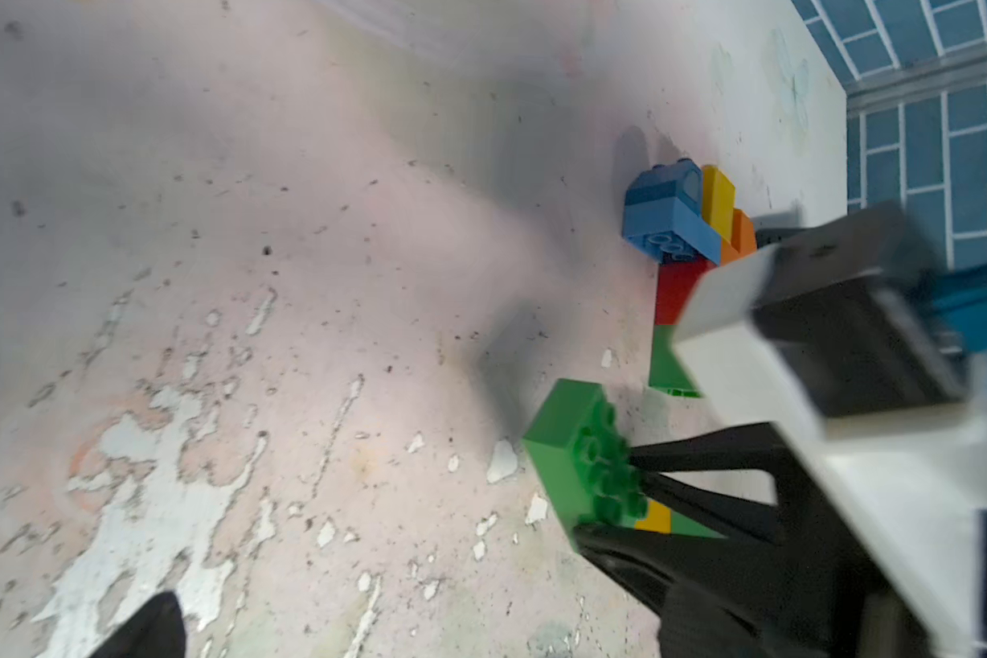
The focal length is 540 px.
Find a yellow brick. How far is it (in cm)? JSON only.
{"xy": [717, 208], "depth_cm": 34.4}
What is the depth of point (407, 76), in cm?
22.6
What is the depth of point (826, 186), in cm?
63.3
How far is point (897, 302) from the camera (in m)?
0.100
